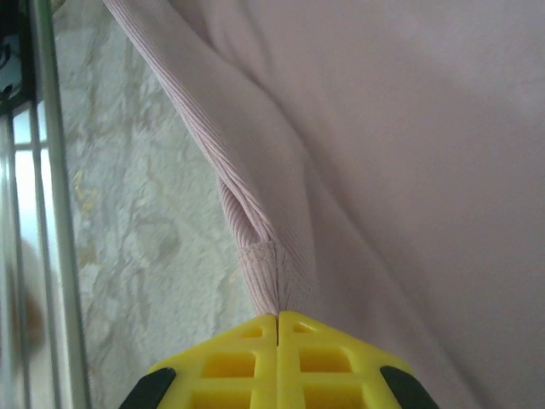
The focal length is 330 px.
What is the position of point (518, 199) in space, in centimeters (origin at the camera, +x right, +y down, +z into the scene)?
(10.3, -0.2, 13.9)

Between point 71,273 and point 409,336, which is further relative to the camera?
point 71,273

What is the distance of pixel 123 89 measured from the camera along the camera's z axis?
0.764 feet

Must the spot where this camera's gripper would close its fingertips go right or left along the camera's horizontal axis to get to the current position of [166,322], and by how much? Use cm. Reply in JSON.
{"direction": "left", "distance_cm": 6.4}

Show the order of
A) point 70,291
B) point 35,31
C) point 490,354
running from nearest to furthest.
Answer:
point 490,354
point 70,291
point 35,31

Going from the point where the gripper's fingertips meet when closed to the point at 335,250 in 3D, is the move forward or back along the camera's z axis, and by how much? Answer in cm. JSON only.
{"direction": "forward", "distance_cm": 6.9}

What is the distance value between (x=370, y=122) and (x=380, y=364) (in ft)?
0.421

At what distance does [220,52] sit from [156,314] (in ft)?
0.540

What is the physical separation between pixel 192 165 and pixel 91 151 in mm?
90

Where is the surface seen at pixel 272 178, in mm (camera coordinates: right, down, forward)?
(-1, -13, 164)

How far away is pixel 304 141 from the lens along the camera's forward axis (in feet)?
0.585

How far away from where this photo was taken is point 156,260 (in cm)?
20.4

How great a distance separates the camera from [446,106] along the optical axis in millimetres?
154

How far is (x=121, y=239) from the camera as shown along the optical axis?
0.217 meters

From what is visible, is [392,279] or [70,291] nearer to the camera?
[392,279]

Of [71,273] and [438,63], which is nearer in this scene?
[438,63]

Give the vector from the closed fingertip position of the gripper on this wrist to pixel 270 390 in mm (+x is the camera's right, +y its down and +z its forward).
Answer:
(-2, -3, -36)

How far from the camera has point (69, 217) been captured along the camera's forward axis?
236 millimetres

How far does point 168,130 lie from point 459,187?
0.170 metres

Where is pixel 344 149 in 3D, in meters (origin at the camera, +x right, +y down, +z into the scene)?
(0.036, -0.028, 0.169)

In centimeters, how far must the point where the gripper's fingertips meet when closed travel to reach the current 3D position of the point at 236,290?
9.2

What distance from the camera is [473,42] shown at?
0.153 m

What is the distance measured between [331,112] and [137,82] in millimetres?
141

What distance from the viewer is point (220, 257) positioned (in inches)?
7.40

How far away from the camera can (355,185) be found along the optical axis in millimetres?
165

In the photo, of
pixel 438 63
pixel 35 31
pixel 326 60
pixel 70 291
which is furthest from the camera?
pixel 35 31

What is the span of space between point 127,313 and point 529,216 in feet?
0.720
